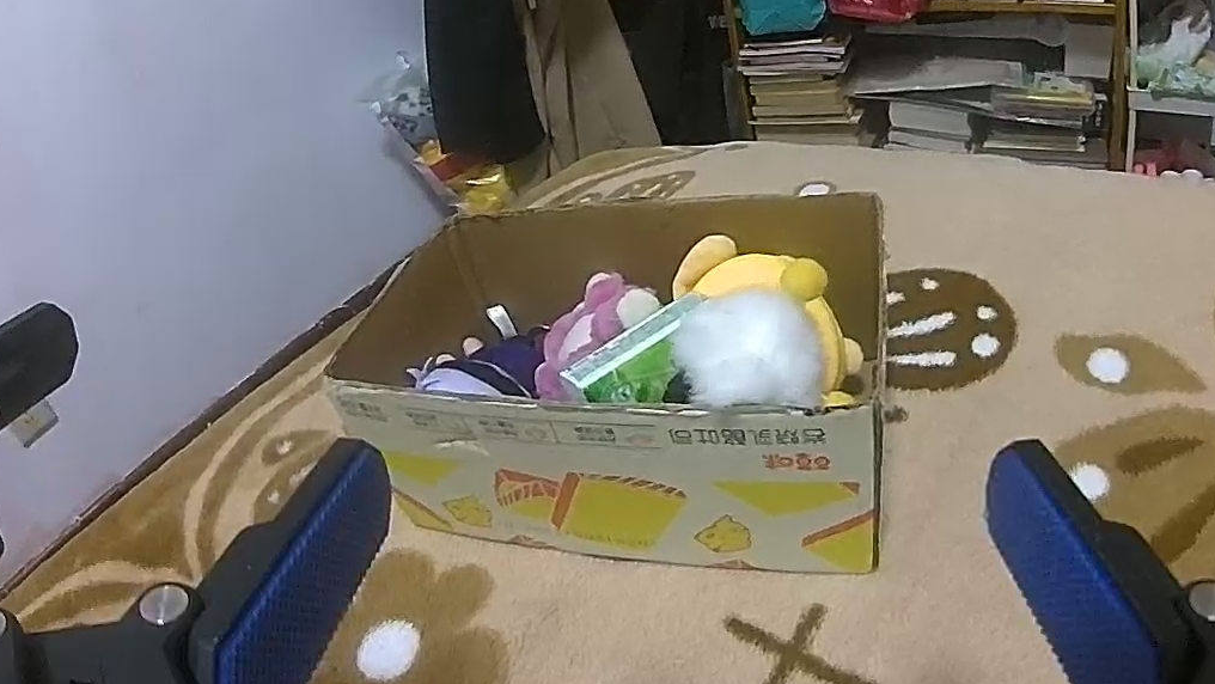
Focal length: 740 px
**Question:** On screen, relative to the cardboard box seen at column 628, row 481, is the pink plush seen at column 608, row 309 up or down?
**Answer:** up

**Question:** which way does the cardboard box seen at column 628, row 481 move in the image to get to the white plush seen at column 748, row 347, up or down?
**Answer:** up

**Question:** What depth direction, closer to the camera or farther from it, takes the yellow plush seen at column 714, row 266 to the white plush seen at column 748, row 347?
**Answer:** closer

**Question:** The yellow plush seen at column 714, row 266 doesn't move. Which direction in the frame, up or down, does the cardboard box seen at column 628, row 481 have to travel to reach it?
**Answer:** up

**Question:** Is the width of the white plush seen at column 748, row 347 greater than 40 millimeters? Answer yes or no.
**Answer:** Yes

